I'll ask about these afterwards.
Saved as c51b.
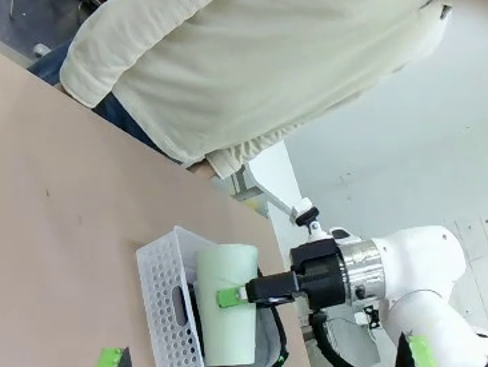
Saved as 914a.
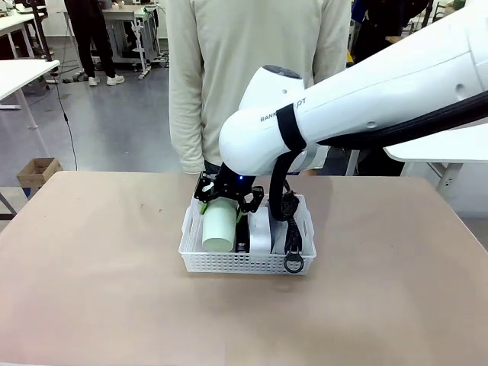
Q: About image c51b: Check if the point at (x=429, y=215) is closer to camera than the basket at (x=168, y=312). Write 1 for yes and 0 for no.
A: 0
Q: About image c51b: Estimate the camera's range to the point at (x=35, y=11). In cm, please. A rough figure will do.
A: 223 cm
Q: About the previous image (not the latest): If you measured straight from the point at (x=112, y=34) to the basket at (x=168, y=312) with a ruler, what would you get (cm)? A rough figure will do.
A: 39 cm
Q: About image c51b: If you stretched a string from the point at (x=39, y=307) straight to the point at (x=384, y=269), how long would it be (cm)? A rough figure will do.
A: 43 cm
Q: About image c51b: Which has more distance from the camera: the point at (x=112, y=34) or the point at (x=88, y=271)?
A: the point at (x=112, y=34)
